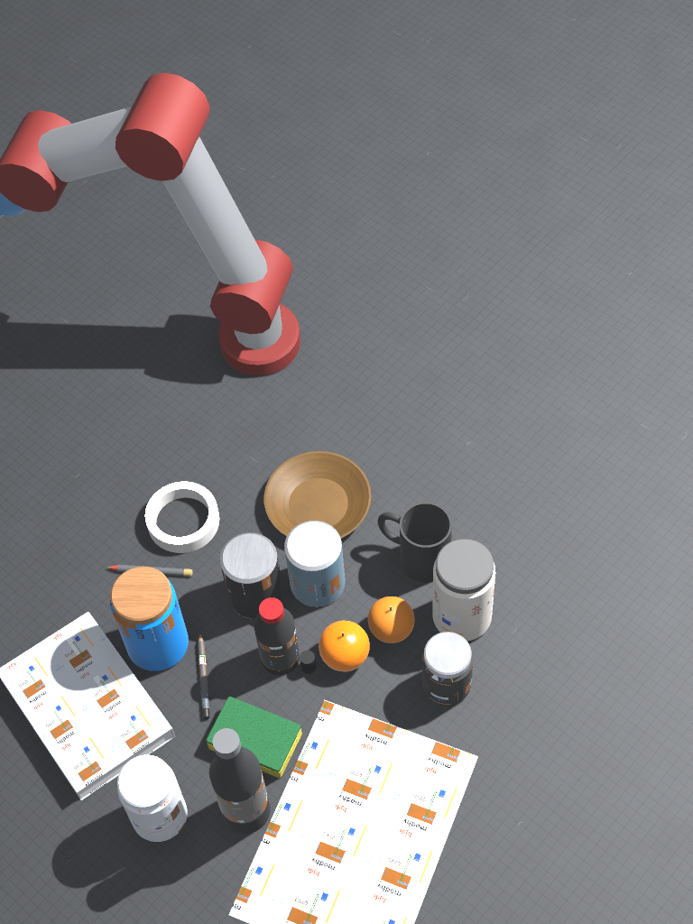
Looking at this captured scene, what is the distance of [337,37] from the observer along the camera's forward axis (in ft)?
8.59

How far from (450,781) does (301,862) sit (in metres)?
0.21

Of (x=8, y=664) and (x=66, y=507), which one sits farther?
(x=66, y=507)

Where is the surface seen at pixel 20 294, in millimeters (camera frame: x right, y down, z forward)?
(-500, -257, 2353)

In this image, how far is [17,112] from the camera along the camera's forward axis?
2.56 meters

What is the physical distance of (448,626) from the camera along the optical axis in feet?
6.51

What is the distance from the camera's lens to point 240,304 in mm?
2125

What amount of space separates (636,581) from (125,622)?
0.68 metres

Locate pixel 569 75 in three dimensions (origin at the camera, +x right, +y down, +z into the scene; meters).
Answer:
(0.371, -0.642, 2.549)

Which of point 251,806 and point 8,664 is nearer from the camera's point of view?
point 251,806

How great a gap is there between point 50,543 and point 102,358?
1.036 feet

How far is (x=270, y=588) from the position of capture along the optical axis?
1.99 meters

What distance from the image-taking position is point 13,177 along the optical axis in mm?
2010

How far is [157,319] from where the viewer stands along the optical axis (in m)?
2.32

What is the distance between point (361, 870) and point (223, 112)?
1288 mm

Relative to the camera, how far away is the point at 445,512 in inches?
78.97

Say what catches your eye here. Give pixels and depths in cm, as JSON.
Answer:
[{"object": "jar", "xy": [447, 668], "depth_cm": 189.2}, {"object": "sponge", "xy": [259, 734], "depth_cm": 192.9}]

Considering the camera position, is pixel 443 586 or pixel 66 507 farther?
pixel 66 507
